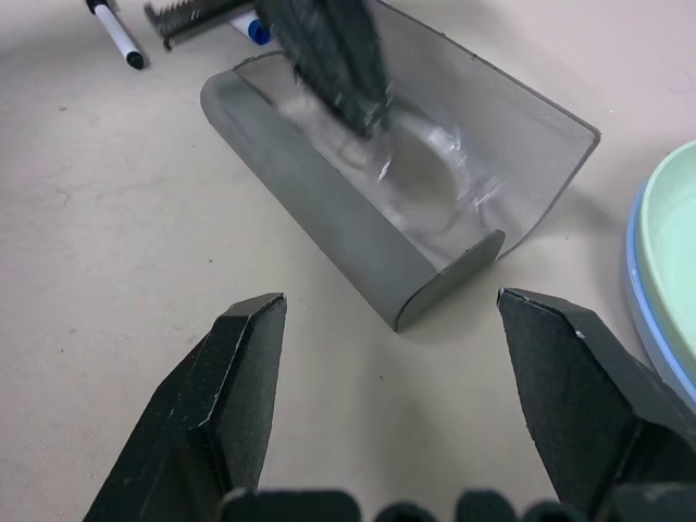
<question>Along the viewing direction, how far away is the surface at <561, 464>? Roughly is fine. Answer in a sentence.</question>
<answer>The scene depth at the surface at <561, 464> is 66 millimeters.</answer>
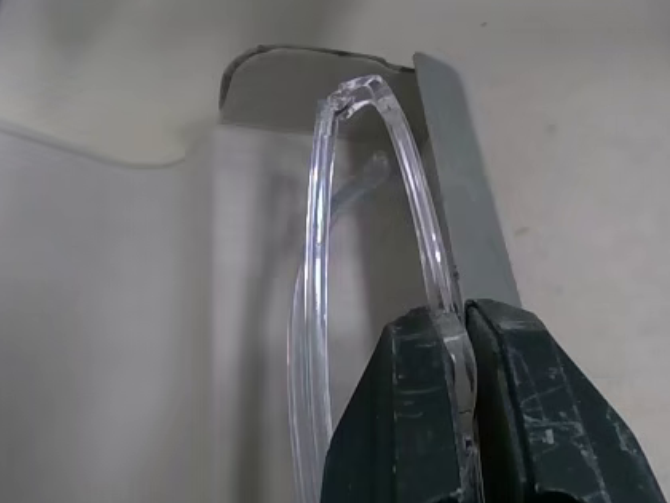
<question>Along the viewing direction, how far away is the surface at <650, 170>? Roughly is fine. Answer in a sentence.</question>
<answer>The scene depth at the surface at <650, 170> is 137 millimeters.</answer>
